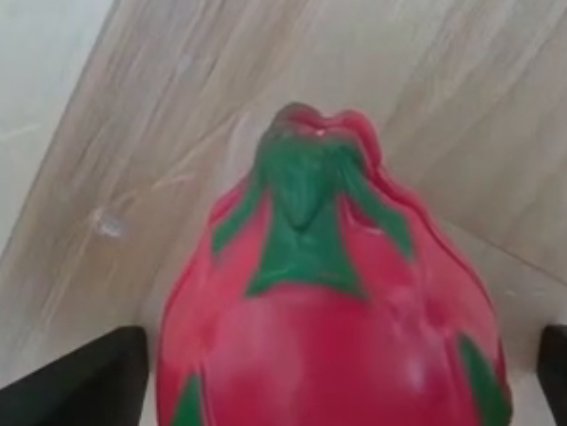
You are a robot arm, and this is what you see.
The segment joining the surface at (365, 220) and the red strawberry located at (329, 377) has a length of 1.6 cm.
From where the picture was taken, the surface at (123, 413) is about 9.4 cm away.
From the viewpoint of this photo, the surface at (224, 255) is 6.9 cm away.
